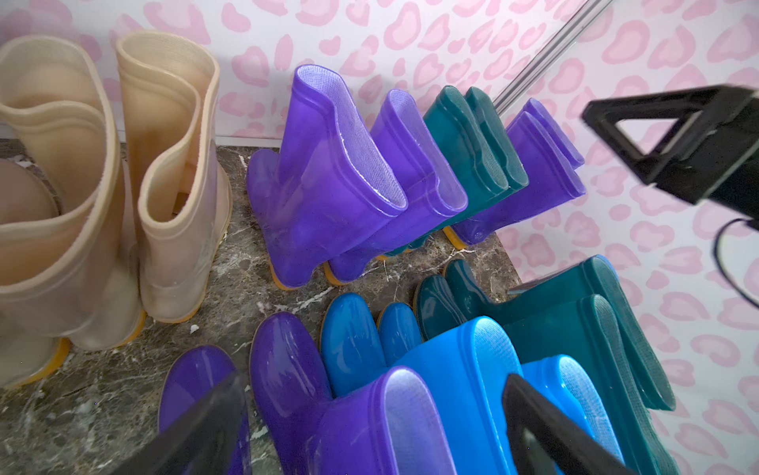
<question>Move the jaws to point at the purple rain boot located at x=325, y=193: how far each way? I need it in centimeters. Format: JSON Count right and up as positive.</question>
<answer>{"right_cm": -4.2, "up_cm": 1.0}</answer>
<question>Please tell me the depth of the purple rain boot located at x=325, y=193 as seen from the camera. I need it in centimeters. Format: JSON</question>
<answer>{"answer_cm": 24.5}</answer>
